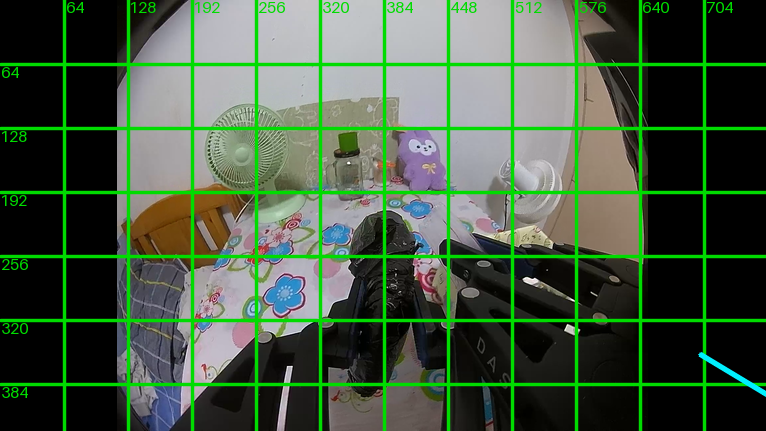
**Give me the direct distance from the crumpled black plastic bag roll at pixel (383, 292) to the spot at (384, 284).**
4 millimeters

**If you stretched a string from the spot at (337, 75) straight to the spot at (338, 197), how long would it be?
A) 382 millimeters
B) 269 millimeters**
A

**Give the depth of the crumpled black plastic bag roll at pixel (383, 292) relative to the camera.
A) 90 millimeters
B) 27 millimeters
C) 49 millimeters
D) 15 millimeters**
A

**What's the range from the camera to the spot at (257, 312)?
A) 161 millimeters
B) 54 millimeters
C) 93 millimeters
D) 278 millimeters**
D

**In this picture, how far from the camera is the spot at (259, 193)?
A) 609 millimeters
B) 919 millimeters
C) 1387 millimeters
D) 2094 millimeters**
A

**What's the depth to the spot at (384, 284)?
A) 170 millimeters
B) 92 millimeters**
B

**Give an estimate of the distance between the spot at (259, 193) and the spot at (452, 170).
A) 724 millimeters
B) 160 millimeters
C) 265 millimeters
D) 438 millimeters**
A

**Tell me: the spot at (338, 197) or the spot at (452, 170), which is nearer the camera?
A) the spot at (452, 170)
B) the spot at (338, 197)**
B

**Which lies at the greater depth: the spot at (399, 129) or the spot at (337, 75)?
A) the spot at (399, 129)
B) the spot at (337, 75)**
A

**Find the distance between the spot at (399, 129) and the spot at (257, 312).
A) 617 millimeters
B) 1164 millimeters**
A

